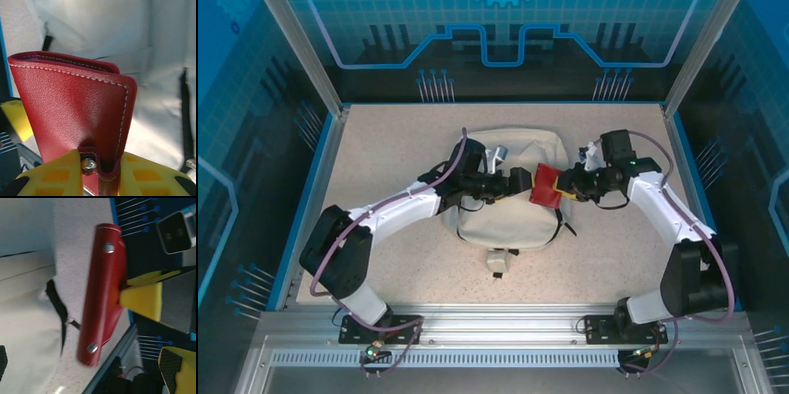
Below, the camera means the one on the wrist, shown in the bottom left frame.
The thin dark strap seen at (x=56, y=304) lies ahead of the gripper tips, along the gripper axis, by 138 millimetres.
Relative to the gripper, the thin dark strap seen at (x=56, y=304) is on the left.
